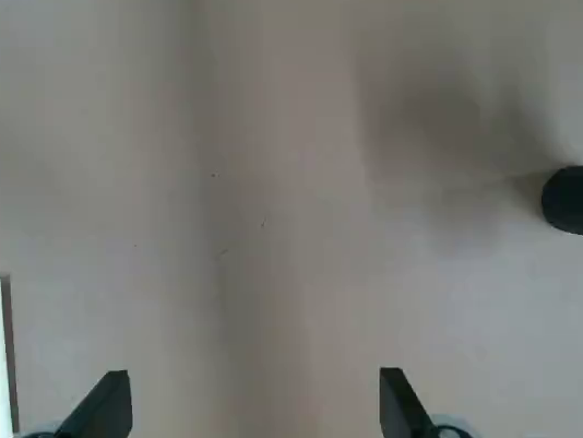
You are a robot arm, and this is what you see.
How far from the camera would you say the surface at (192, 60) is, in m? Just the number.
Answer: 0.600
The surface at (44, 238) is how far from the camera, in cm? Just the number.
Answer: 61.7
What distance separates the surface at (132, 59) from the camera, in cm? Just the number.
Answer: 59.9
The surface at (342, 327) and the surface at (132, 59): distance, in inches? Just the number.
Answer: 19.4
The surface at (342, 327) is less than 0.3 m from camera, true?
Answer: Nope
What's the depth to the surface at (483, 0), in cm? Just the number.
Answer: 59.6
